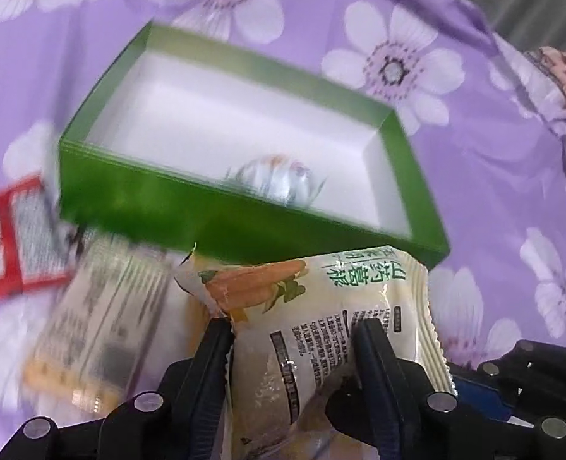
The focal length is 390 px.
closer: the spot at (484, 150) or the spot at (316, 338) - The spot at (316, 338).
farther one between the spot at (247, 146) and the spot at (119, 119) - The spot at (247, 146).
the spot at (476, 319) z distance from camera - 338 millimeters.
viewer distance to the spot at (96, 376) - 170 millimeters.
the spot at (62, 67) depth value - 310 millimeters.
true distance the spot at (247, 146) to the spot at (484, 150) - 441 millimeters.
